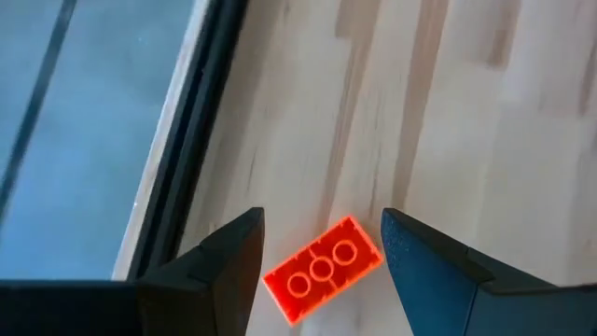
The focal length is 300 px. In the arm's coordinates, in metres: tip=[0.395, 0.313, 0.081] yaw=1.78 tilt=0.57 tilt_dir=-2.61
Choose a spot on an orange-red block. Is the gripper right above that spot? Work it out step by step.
Orange-red block: at (340, 256)
Where the gripper would land: (342, 224)
Offset right in the picture ~ -0.002 m
Offset up in the picture ~ -0.017 m
Picture right, in the arm's axes = (cos(yaw), sin(yaw)) = (cos(1.78), sin(1.78)) = (-0.208, 0.978)
Picture up, in the arm's axes = (-sin(yaw), cos(yaw)) = (-0.978, -0.208)
Move = offset right * picture right + offset up * picture up = -0.002 * (-0.208, 0.978) + (-0.017) * (-0.978, -0.208) = (0.017, 0.002) m
Goal = tip + move = (0.395, 0.313) + (0.017, 0.002) = (0.412, 0.315) m
Length of the move = sqrt(0.017**2 + 0.002**2) = 0.017 m
Lined up (within 0.02 m)? 0.017 < 0.02, so yes
